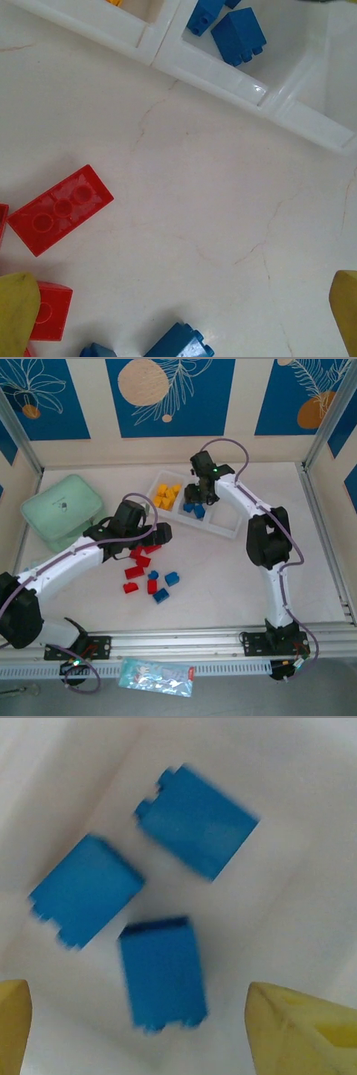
how much further does the gripper need to advance to be level with the translucent white tray seen at column 1, row 809
Tell me briefly.
Something like 32 mm.
Which direction, left or right, aligns the end effector with the translucent white tray seen at column 1, row 809? Tell me briefly.
Confirmed: left.
Homework: given the wrist camera view, must the robot's hand move up or down to point directly at the translucent white tray seen at column 1, row 809? Tell me briefly.
Nudge it up.
